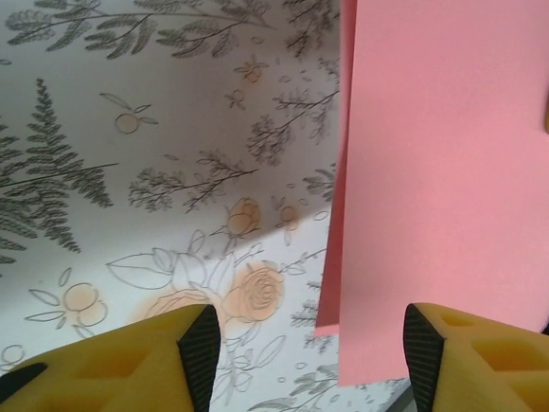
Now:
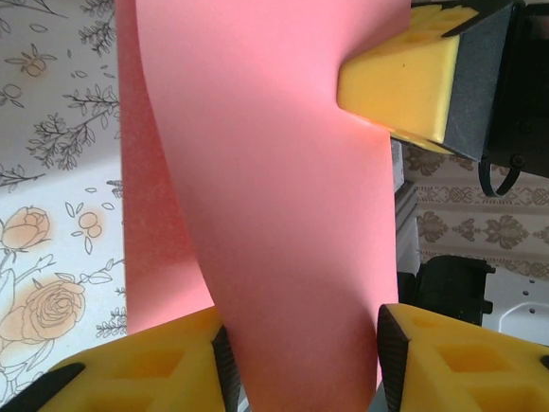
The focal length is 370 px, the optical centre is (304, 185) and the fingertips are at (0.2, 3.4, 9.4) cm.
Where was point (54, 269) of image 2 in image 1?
[262, 256]
